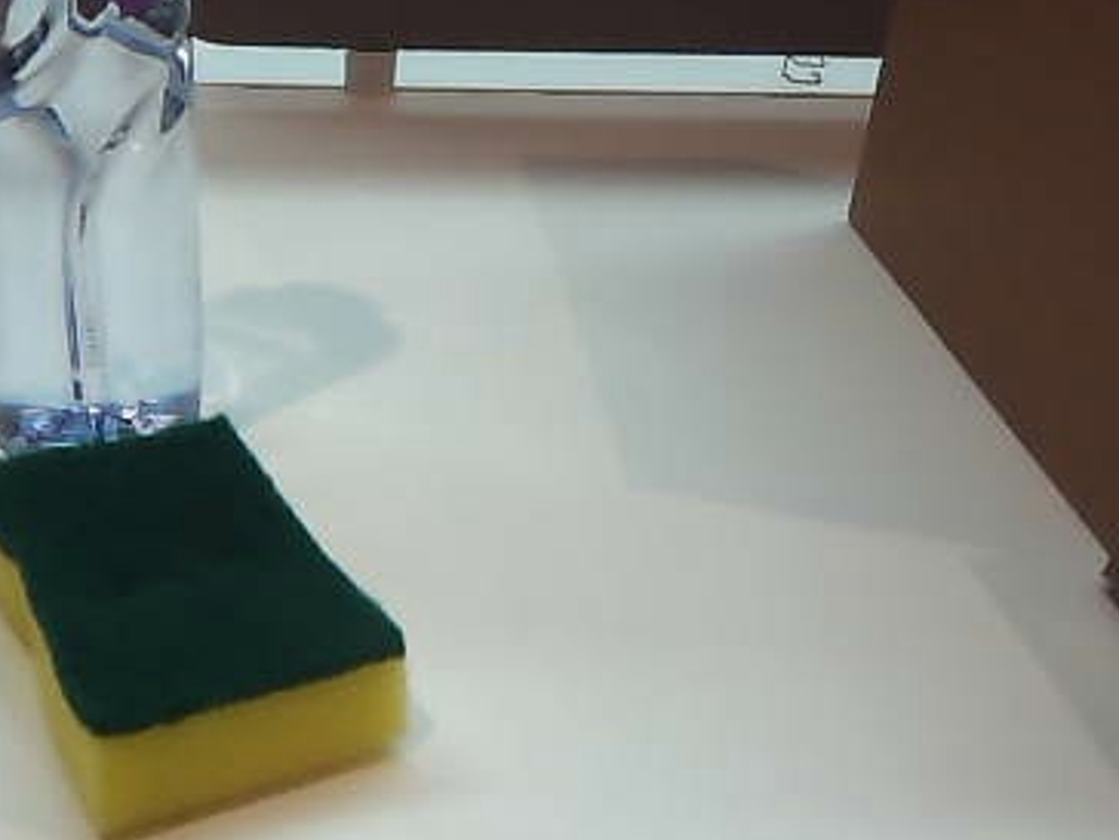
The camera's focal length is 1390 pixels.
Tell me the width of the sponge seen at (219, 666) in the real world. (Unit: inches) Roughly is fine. 3
